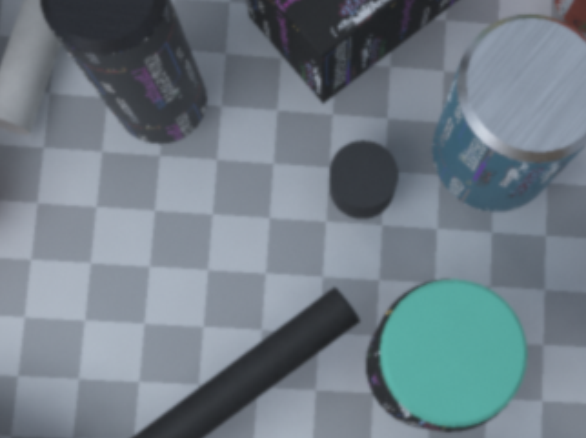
(1) Roughly how far is pixel (115, 242) from the can near (519, 111) in the actual scene? Reply in plain English.
Solution: distance from pixel (115, 242) to the can near (519, 111) is roughly 24.0 cm
(2) What's the depth to pixel (115, 242)? Reply in plain English.
Solution: From the viewpoint of this photo, pixel (115, 242) is 50.5 cm away.
(3) Which one is closer up, pixel (495, 4) or pixel (532, 80)? Reply in plain English.
Solution: Comparing pixel (495, 4) with pixel (532, 80), the nearer to the camera is pixel (532, 80).
(4) What's the distance to pixel (168, 24) from the camera position? Reply in plain English.
Solution: From the viewpoint of this photo, pixel (168, 24) is 40.4 cm away.
(5) Quick one: depth of the can near (519, 111)? Reply in plain English.
Solution: The can near (519, 111) has a depth from the camera of 39.7 cm.
(6) Along the camera's viewing axis, how much farther is pixel (197, 28) than pixel (370, 13)? Reply in plain English.
Solution: Subtracting the depth of pixel (370, 13) from that of pixel (197, 28) gives 7.9 cm.
